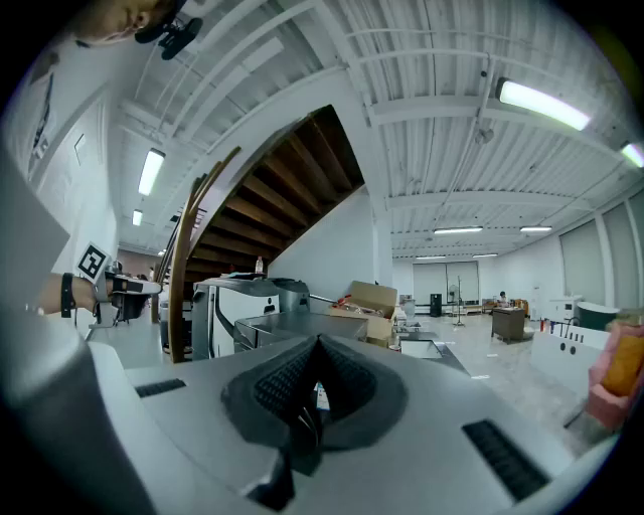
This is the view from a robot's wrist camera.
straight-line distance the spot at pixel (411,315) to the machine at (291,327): 5.3 m.
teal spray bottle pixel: Not in this picture.
